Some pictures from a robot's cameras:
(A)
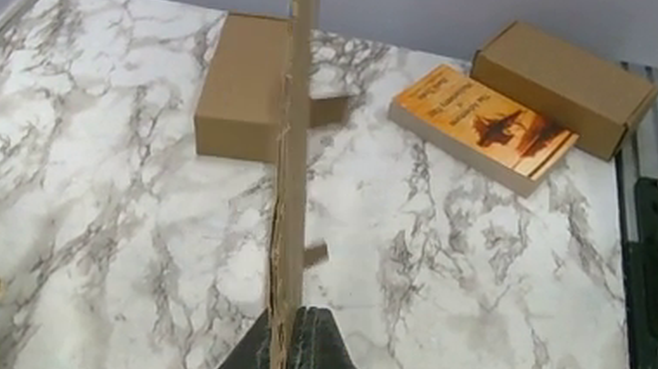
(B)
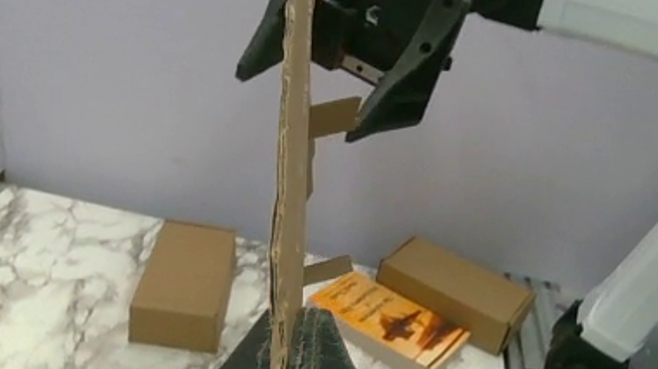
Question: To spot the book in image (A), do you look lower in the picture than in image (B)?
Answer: no

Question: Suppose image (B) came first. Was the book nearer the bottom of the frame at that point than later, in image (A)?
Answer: yes

